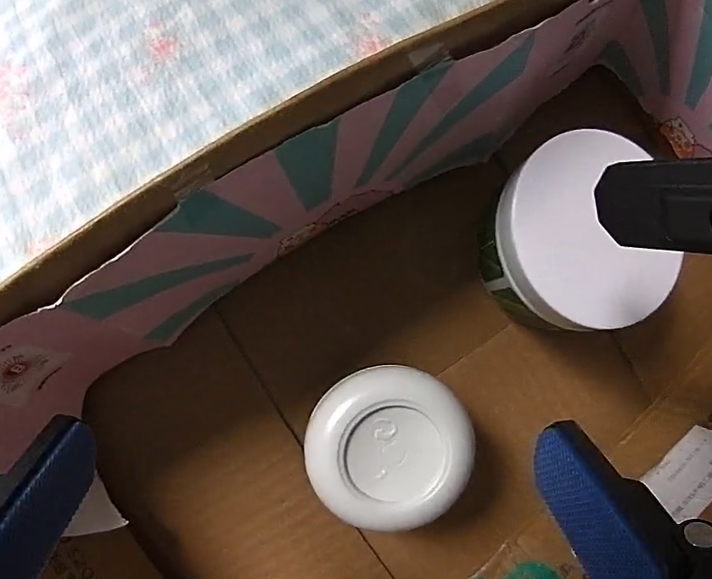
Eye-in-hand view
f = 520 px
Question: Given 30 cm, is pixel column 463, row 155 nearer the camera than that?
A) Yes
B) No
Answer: A

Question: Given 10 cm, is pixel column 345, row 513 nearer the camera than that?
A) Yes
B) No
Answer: B

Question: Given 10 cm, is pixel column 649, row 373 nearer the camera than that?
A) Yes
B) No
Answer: B

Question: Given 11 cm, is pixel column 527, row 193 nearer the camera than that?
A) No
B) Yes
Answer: A

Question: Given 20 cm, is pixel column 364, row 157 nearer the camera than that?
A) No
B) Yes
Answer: B

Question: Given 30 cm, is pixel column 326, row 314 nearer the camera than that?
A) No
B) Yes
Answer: B

